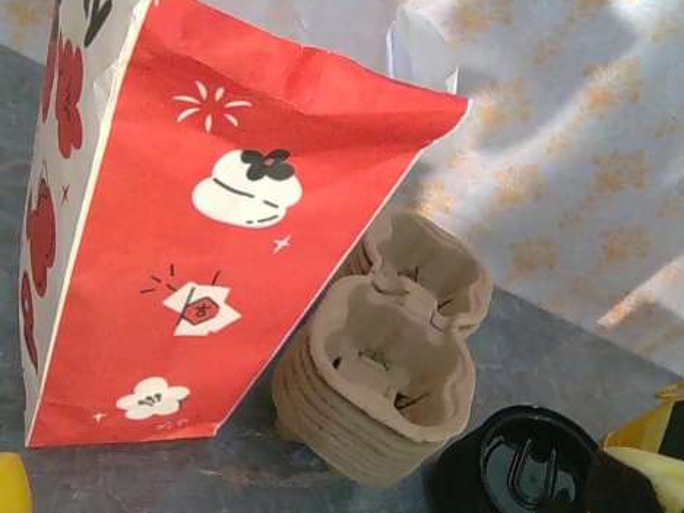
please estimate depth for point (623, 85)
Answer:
52.9 cm
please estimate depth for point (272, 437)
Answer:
37.9 cm
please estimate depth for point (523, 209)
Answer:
61.9 cm
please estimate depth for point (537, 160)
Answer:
58.1 cm
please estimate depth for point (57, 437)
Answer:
29.5 cm
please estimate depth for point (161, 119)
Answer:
17.2 cm
